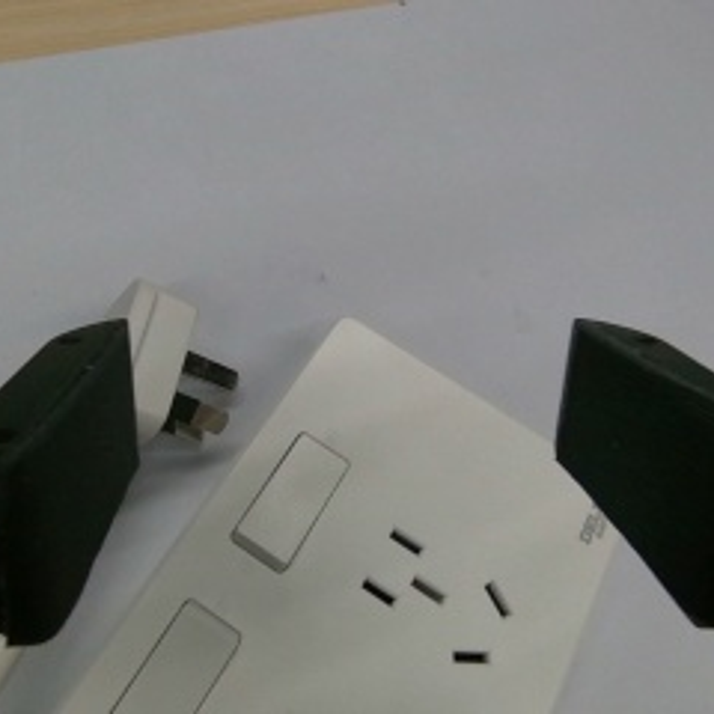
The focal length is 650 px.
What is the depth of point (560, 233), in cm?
21.7
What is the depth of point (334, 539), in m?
0.142
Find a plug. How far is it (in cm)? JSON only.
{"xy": [159, 316], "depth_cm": 15.0}
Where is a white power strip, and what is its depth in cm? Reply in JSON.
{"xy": [373, 584], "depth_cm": 14.0}
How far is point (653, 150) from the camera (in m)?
0.239
